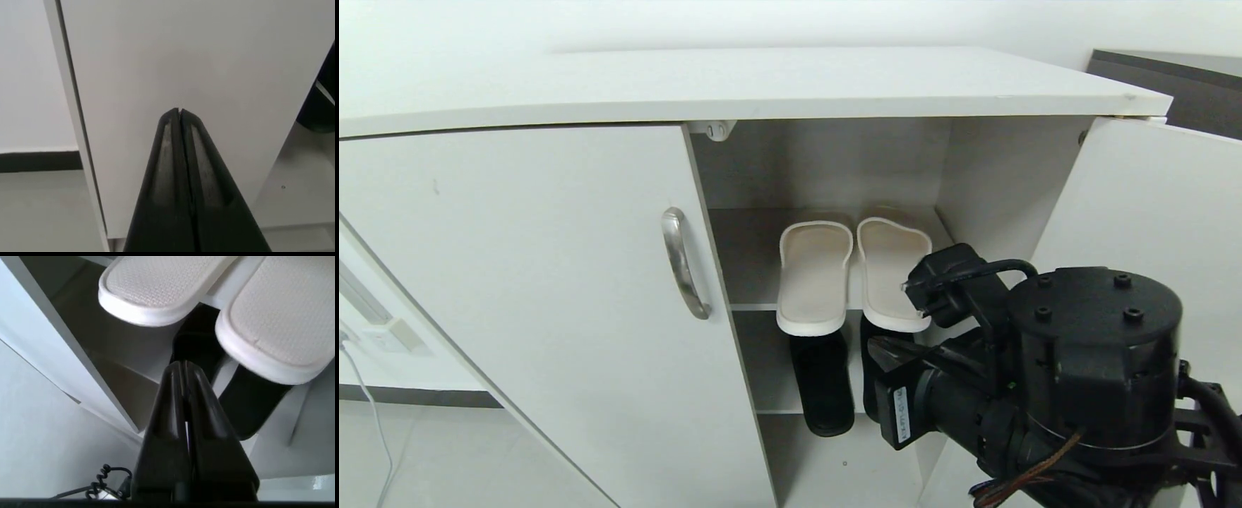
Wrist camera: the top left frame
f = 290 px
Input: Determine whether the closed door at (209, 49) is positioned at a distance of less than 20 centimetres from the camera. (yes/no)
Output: No
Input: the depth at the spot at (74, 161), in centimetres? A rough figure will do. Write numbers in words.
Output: Seventy-three centimetres
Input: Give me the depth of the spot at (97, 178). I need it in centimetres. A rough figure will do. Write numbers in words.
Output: Thirty-four centimetres
